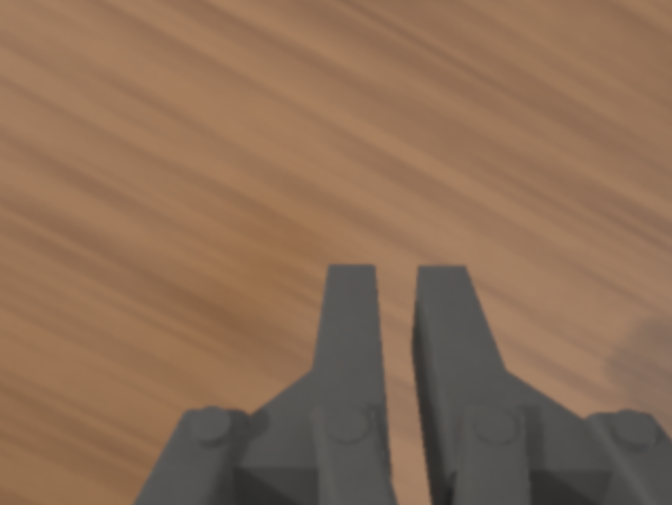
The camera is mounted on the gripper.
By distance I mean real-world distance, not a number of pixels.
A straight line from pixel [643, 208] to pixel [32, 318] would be 15.8 cm long.
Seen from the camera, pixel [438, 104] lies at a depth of 18.6 cm.
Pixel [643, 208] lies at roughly 19.8 cm from the camera.
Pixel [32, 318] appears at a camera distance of 17.9 cm.
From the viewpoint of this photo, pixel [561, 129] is 19.2 cm away.
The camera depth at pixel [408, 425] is 19.7 cm.
